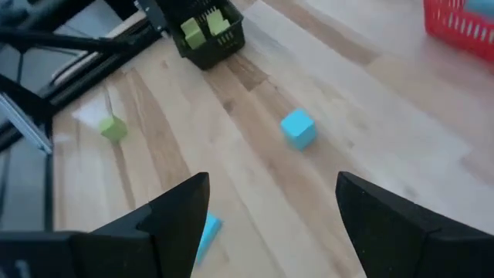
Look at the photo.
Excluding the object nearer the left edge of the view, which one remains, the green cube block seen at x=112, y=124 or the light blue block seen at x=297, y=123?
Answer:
the light blue block
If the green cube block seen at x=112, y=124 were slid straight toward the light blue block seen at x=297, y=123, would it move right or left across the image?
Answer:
right
